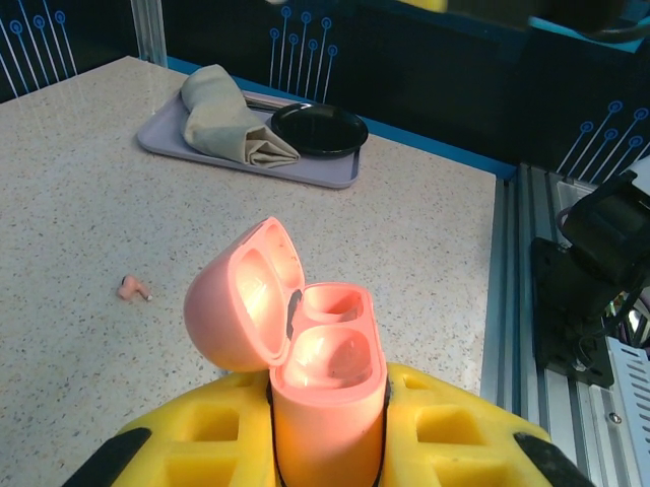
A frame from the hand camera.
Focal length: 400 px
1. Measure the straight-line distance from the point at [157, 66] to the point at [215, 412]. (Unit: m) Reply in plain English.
Straight-line distance, the point at [157, 66] to the point at [215, 412]: 0.803 m.
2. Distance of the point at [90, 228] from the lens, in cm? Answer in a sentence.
The camera sees the point at [90, 228] at a depth of 41.5 cm.
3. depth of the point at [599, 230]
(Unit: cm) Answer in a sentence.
The distance from the camera to the point at [599, 230] is 34.7 cm.
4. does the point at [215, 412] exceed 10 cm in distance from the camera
No
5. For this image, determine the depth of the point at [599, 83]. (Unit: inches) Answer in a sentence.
From where the picture was taken, the point at [599, 83] is about 22.3 in away.
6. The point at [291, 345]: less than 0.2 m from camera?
Yes
